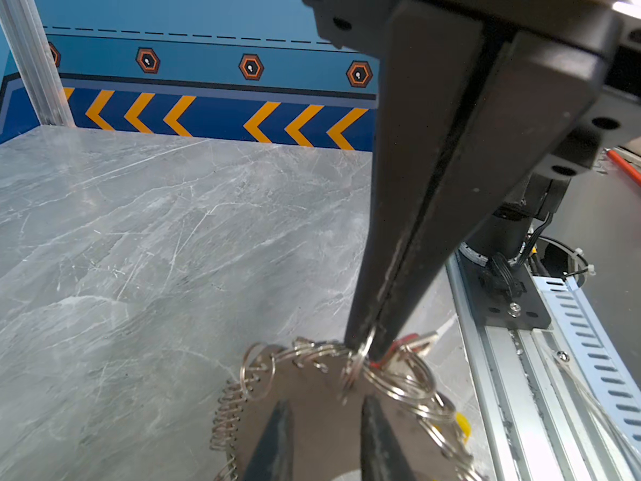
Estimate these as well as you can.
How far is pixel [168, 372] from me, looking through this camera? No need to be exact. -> Approximately 30 cm.
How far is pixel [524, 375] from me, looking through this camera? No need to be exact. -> The depth is 31 cm.
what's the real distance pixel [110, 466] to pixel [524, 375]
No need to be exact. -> Around 31 cm, point to point.
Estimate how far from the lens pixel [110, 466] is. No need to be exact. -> 25 cm, roughly.
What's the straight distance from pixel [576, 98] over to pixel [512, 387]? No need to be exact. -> Close to 28 cm.
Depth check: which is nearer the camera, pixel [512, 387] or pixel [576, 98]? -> Going with pixel [576, 98].
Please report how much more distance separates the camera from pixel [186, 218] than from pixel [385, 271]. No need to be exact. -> That's about 37 cm.
